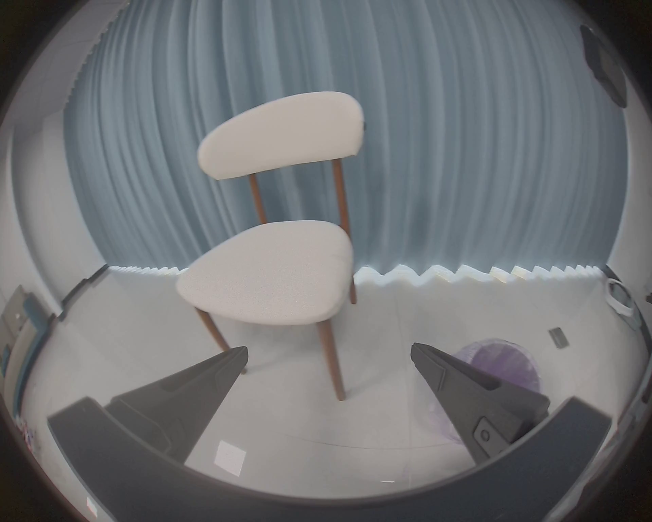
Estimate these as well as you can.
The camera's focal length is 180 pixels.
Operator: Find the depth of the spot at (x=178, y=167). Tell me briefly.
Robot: 686 mm, roughly.
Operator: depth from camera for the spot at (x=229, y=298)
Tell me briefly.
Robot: Approximately 278 mm.
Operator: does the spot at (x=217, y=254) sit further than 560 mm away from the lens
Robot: No.
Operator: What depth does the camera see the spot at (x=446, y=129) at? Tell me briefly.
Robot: 498 mm, roughly.
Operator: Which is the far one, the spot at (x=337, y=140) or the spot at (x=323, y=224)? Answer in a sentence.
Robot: The spot at (x=323, y=224) sits farther back.
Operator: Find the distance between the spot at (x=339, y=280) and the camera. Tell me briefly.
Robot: Roughly 285 mm.
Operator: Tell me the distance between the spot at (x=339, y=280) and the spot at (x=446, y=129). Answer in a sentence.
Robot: My estimate is 733 mm.
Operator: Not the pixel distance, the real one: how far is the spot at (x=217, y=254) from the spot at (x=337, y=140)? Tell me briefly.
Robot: Roughly 406 mm in a straight line.
